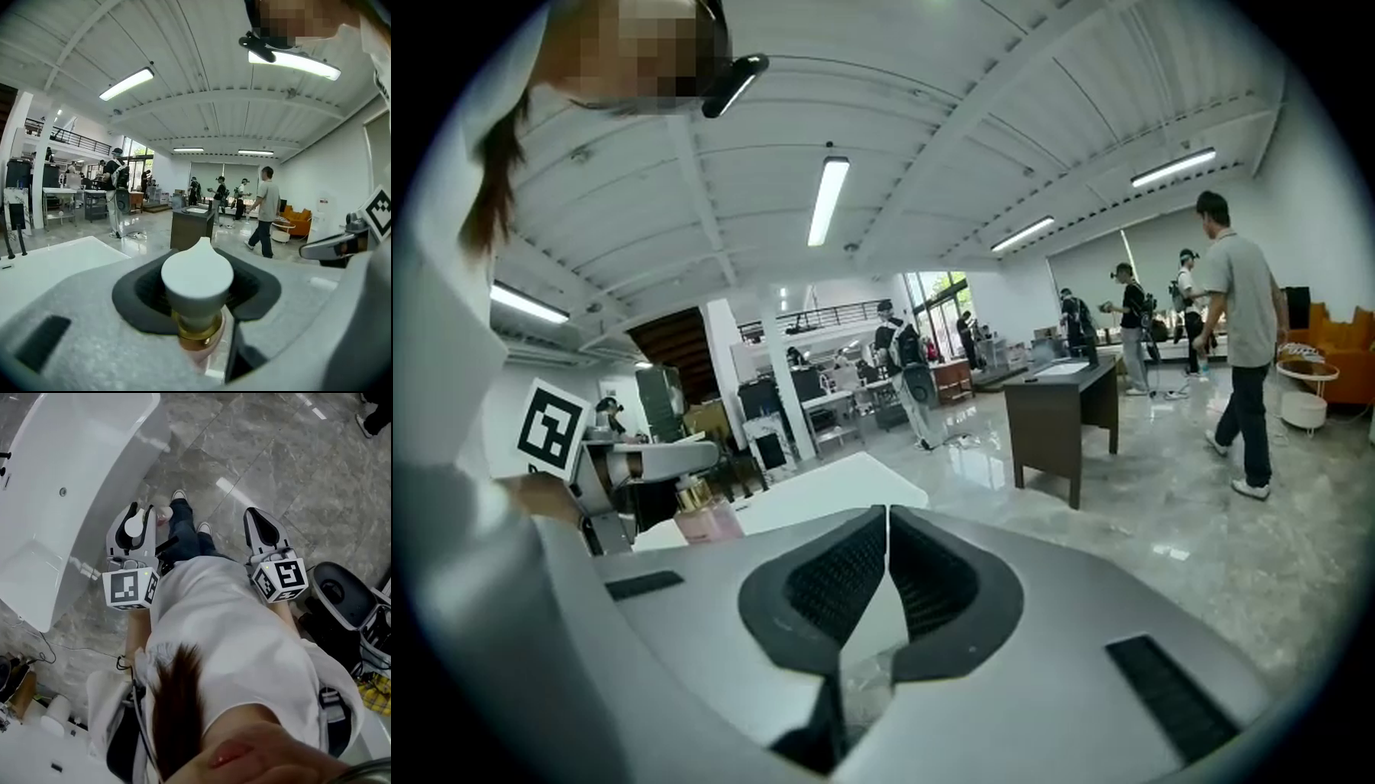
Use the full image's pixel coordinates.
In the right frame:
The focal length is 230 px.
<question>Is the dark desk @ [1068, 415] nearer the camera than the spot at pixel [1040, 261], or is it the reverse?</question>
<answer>The dark desk @ [1068, 415]</answer>
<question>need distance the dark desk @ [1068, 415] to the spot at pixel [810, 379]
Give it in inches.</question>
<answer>Around 129.0 in</answer>
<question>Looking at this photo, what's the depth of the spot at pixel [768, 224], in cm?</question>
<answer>Around 213.2 cm</answer>
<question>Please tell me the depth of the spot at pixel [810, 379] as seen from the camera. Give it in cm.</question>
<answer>Around 350.4 cm</answer>
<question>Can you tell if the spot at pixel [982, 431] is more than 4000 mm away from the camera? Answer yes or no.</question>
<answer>No</answer>
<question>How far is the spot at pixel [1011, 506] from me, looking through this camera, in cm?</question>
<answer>Around 128.0 cm</answer>
